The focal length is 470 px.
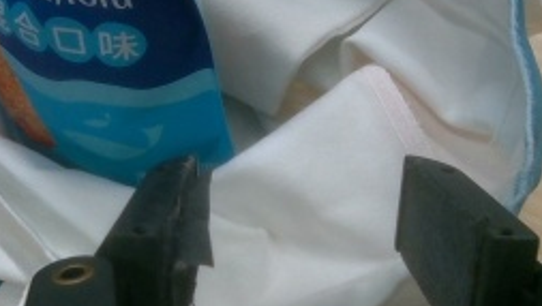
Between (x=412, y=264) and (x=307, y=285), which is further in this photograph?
(x=307, y=285)

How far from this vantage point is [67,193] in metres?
0.17

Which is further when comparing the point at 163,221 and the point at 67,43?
the point at 67,43

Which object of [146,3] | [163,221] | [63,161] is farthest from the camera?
[63,161]

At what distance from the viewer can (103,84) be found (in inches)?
5.98

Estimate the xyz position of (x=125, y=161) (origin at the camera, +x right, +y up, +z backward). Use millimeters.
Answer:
(-57, -3, -179)

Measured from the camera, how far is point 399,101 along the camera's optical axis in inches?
7.29

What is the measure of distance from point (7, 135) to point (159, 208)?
18.1 cm

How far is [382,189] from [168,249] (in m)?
0.12

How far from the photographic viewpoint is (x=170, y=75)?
0.15 metres

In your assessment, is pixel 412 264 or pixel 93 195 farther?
pixel 93 195

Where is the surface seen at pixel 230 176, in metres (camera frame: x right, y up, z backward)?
(-0.016, -0.009, -0.178)

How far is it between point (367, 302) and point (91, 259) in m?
0.11

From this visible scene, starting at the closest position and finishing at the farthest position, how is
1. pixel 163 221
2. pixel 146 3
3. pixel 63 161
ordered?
pixel 163 221
pixel 146 3
pixel 63 161

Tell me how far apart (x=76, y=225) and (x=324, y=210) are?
0.09m

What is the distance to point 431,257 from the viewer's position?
8.8 centimetres

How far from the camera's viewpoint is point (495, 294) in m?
0.07

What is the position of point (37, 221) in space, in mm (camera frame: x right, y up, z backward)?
(-85, -25, -167)

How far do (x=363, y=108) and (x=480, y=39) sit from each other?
5.0cm

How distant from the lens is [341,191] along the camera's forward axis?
17.5 cm

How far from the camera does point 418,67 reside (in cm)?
19.1

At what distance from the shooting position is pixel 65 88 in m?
0.16

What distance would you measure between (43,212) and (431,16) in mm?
169
